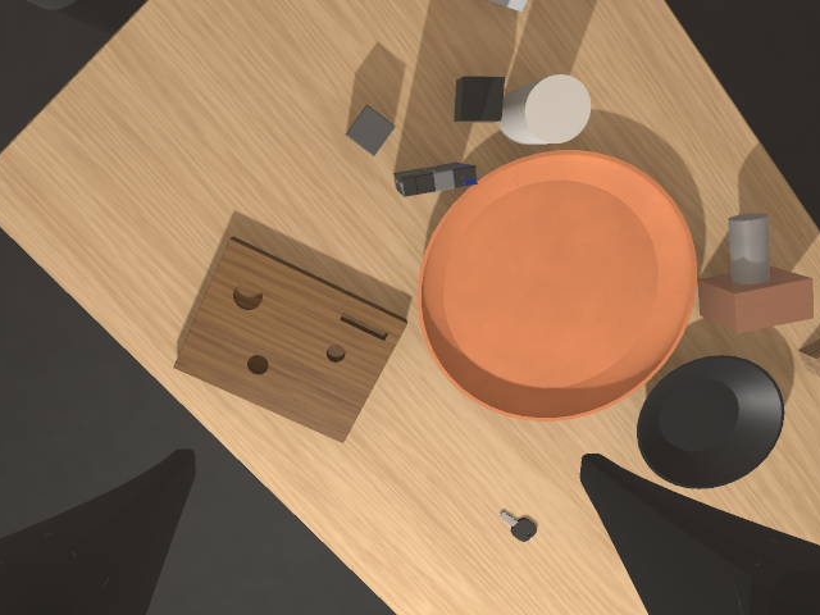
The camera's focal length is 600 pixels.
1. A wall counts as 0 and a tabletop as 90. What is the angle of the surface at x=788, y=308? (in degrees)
90°
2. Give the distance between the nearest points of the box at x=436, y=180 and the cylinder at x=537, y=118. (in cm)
5 cm
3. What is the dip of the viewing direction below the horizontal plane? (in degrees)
74°
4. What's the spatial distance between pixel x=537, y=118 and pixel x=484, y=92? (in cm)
6 cm
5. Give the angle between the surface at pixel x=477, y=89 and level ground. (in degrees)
0°
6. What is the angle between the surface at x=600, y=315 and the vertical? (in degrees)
90°
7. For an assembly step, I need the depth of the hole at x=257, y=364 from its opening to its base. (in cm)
1 cm
